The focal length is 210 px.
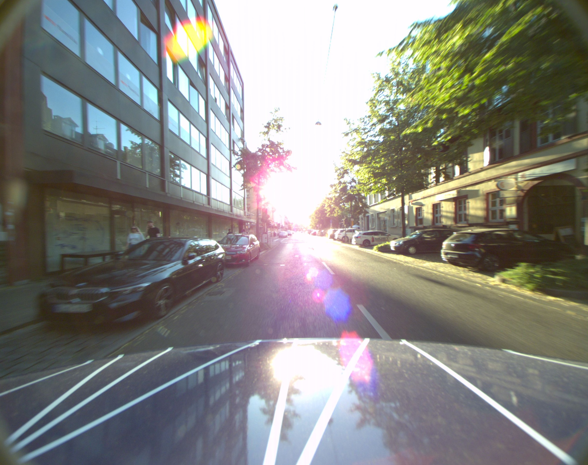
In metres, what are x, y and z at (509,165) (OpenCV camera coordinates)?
(12.43, -3.87, 11.93)

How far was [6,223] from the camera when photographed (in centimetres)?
537

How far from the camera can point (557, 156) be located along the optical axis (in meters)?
9.69

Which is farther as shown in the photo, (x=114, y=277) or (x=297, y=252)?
(x=297, y=252)

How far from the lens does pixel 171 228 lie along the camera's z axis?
12.7 metres

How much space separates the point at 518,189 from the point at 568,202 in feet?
10.5

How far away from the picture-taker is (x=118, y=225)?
9.07m

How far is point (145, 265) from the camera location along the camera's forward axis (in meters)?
4.97

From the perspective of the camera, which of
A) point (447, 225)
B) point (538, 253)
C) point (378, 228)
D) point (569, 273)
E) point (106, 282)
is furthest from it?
point (378, 228)

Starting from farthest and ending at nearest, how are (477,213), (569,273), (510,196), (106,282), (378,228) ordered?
1. (378,228)
2. (477,213)
3. (510,196)
4. (569,273)
5. (106,282)

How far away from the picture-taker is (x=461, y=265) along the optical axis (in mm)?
7547

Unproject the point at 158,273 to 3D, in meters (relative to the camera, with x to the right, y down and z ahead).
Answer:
(-2.72, 0.82, 4.25)

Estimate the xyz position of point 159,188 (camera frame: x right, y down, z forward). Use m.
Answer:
(-7.36, -2.40, 11.62)

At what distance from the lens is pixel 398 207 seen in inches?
1009

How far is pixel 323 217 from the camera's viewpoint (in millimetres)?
64055

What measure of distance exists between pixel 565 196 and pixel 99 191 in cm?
2203

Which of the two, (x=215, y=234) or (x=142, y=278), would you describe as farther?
(x=215, y=234)

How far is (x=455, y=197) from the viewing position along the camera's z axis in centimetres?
1599

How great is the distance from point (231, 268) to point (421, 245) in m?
10.6

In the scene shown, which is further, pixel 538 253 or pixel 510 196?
pixel 510 196

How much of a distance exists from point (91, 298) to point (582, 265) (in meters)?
10.2

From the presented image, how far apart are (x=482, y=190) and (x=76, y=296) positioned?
63.7 feet

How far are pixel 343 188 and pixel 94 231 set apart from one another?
26.4m
